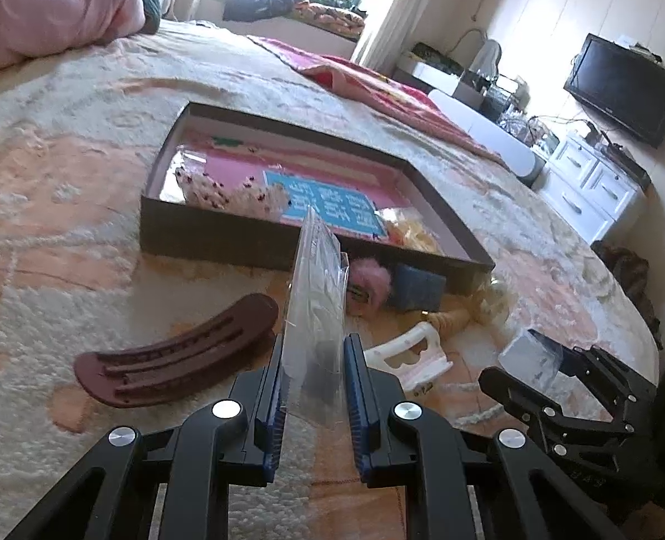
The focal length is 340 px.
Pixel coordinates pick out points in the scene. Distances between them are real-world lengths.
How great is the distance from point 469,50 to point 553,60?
96.5 cm

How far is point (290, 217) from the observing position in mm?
286

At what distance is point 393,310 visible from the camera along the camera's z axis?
25.0 centimetres

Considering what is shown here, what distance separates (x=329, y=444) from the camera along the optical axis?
0.151m

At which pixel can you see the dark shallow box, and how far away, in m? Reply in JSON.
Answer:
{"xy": [216, 238], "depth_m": 0.204}

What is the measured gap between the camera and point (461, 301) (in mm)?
303

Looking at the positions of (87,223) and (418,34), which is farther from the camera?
(418,34)

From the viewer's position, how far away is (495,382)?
0.172 m

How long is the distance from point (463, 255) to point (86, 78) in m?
0.592

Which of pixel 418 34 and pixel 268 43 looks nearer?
pixel 268 43

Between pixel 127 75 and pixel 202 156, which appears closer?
pixel 202 156

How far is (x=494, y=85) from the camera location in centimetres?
213.8

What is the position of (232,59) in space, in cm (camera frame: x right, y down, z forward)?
(-26.4, -56.8, 76.9)

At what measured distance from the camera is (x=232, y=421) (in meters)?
0.071

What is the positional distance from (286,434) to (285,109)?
21.19 inches

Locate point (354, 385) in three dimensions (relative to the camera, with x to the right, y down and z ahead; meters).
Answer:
(0.006, 0.033, 0.093)

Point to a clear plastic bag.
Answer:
(316, 288)

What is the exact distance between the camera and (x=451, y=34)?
2.552 m

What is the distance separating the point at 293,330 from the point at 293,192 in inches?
9.20

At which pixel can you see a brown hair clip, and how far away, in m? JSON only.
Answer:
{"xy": [172, 354], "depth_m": 0.140}
